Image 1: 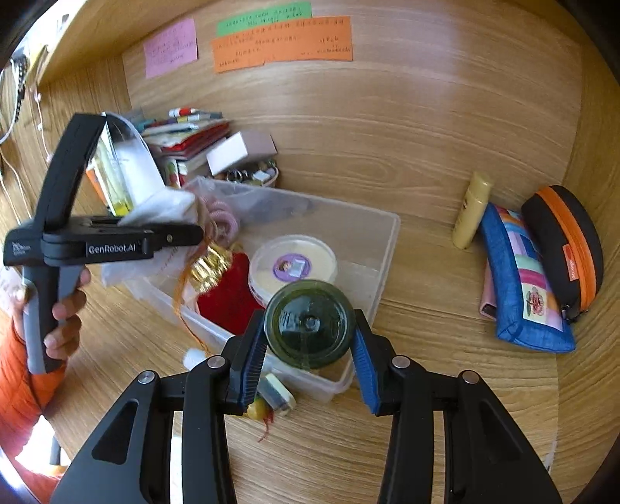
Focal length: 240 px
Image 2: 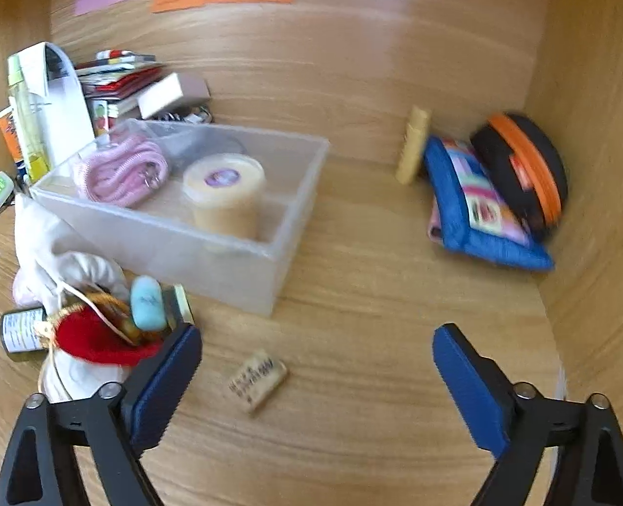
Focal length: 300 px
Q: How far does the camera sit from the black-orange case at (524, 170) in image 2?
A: 9 in.
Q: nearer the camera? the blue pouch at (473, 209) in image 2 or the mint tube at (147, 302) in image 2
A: The mint tube.
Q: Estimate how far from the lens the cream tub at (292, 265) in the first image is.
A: 7 in.
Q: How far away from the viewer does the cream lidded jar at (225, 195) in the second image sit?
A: 8 in.
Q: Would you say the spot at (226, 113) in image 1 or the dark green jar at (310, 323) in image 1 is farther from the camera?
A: The spot at (226, 113) in image 1.
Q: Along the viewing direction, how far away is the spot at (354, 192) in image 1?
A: 13 in.
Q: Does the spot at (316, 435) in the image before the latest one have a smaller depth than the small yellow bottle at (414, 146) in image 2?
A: Yes.
